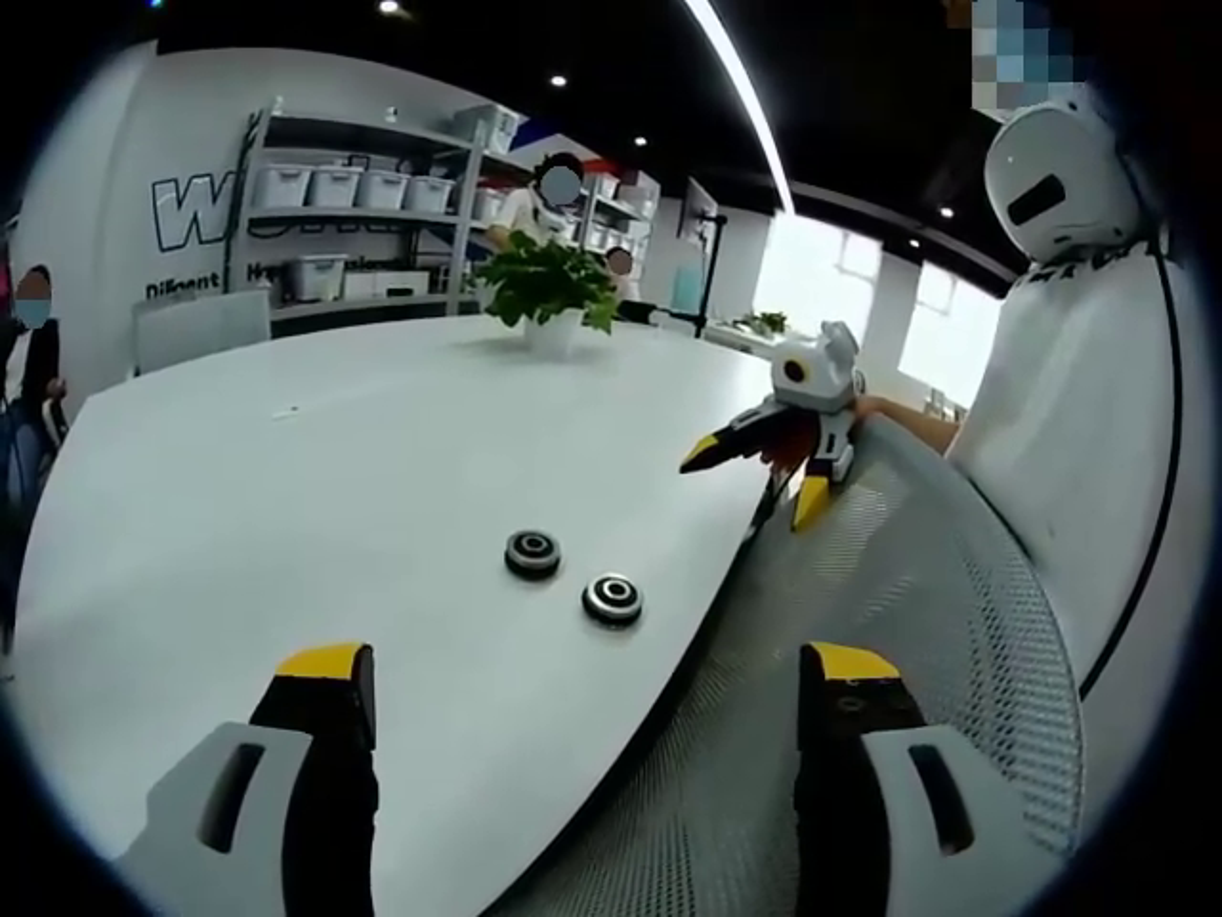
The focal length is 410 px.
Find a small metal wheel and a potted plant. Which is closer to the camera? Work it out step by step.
Small metal wheel: at (531, 553), depth: about 30.1 cm
Potted plant: at (554, 285), depth: about 87.6 cm
Compare the depths: 30.1 < 87.6
Closer to the camera: small metal wheel
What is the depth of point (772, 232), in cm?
457.2
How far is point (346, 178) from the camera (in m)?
1.422
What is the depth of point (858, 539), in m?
0.232
